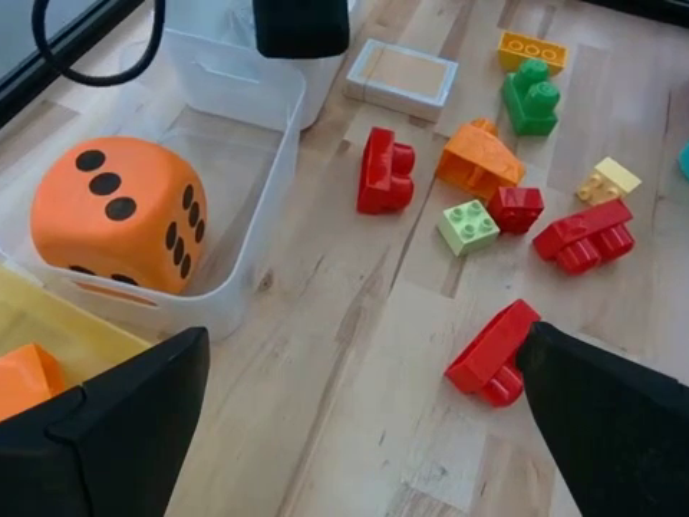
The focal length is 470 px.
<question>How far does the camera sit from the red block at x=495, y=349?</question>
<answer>Roughly 29 centimeters from the viewpoint.</answer>
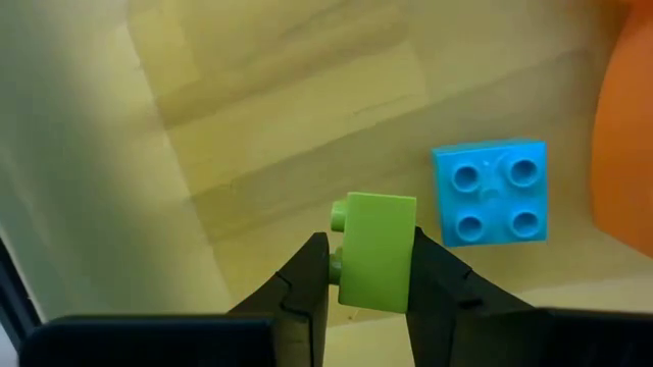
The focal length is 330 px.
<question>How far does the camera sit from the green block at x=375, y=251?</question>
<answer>Roughly 9 centimeters from the viewpoint.</answer>
